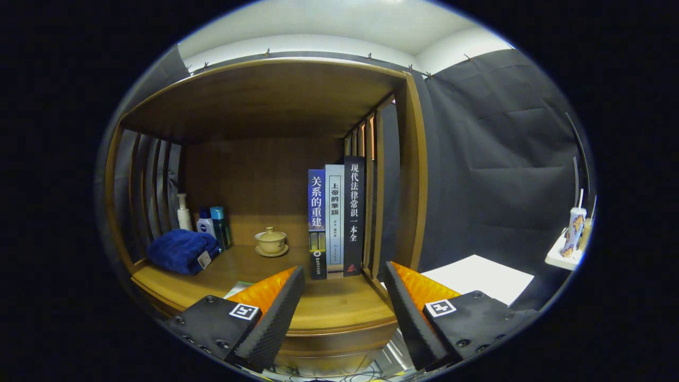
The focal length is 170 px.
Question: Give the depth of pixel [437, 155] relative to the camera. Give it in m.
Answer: The camera is 1.12 metres from pixel [437, 155].

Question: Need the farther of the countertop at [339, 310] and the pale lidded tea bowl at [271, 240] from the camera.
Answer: The pale lidded tea bowl is the farther one.

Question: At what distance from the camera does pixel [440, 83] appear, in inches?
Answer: Estimated at 42 inches.

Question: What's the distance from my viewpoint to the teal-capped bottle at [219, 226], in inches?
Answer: Estimated at 17 inches.

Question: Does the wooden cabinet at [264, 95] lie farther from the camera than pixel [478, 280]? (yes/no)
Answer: no

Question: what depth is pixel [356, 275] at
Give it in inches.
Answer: The camera is 15 inches from pixel [356, 275].

